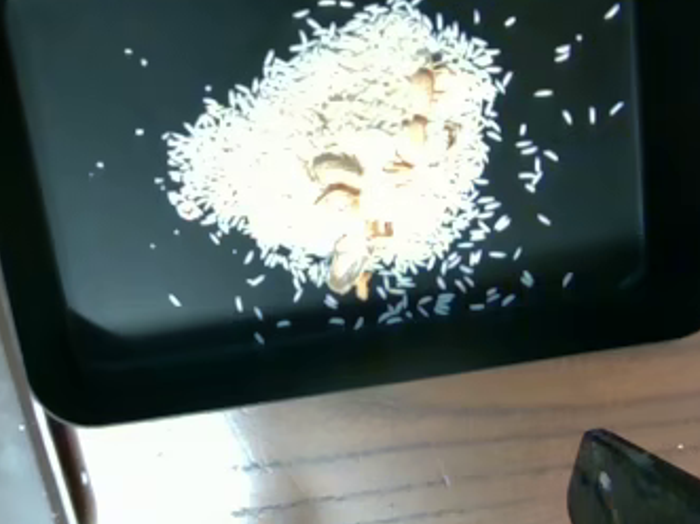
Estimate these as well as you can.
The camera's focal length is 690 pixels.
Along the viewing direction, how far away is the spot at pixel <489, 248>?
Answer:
approx. 31.0 cm
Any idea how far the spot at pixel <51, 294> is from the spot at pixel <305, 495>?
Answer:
approx. 15.0 cm
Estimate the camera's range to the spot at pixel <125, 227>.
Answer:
approx. 28.0 cm
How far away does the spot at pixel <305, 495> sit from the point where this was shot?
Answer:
approx. 32.6 cm
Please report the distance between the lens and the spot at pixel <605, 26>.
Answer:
approx. 29.8 cm
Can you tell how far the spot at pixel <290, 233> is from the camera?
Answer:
approx. 29.1 cm
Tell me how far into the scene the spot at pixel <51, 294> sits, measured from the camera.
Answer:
approx. 27.5 cm
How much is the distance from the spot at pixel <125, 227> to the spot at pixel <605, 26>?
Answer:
approx. 21.3 cm
